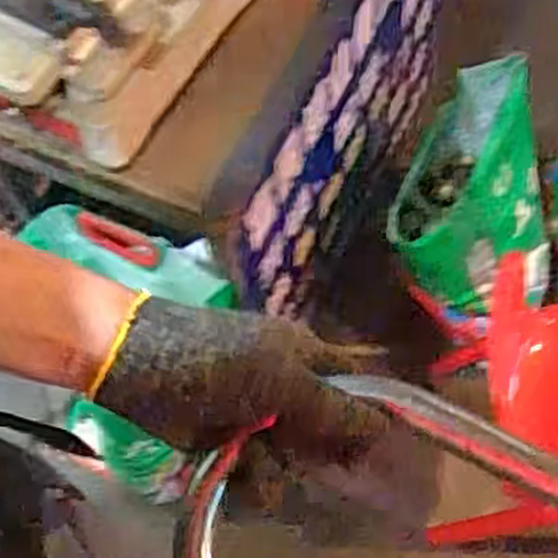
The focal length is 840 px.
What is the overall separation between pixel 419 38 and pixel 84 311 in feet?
3.573

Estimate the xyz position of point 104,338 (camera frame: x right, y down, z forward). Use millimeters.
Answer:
(-82, 29, 411)

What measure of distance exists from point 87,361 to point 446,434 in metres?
0.178

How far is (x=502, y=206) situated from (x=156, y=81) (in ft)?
1.854

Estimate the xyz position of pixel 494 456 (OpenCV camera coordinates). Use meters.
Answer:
(0.106, 0.086, 0.399)

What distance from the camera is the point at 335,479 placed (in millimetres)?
1217

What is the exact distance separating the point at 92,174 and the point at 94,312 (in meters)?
0.492

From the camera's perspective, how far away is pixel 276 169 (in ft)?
3.008

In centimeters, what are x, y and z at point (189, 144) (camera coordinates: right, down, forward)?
(-8.5, -12.7, 86.6)

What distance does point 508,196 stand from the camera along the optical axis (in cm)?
119.5

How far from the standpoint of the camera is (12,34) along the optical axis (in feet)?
2.623

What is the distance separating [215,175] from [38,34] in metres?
0.191

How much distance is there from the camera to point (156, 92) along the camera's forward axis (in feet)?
2.782

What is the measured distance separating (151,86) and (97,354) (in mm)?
485

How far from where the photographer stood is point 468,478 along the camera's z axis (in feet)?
3.937

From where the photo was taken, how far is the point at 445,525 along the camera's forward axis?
4.049ft

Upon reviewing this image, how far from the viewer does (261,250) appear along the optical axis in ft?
3.153

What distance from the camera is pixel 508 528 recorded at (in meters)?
1.199
